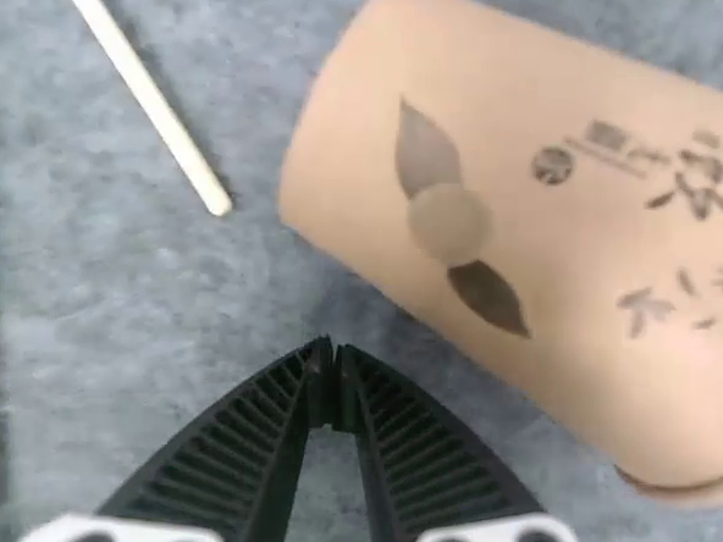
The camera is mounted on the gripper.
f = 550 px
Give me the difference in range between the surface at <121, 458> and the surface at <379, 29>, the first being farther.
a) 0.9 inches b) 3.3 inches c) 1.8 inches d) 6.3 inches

c

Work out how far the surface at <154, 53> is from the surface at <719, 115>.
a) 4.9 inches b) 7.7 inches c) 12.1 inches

a

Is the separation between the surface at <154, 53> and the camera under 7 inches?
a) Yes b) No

a

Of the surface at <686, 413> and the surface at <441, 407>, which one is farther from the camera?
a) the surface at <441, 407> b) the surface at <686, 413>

a

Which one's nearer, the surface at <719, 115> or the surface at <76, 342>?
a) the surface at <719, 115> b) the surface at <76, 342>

a

